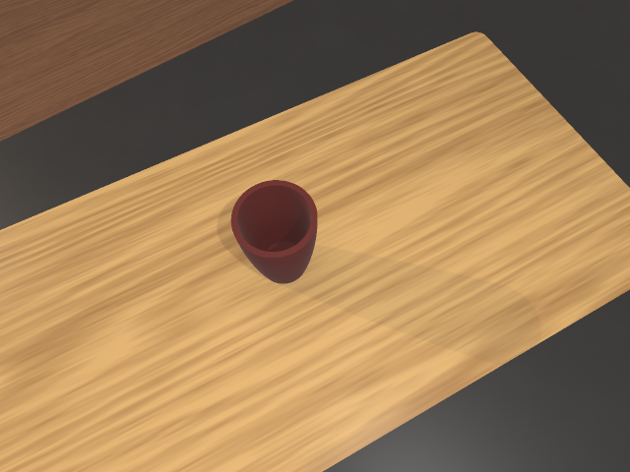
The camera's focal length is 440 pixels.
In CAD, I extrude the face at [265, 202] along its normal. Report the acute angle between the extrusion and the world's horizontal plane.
3 deg
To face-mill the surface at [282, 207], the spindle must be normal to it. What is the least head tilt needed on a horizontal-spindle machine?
5 deg
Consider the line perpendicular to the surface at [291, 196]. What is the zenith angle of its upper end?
88 deg
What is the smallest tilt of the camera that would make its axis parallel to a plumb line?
24 deg
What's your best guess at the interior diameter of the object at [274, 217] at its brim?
4.6 cm
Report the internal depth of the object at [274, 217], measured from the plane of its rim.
7.3 cm
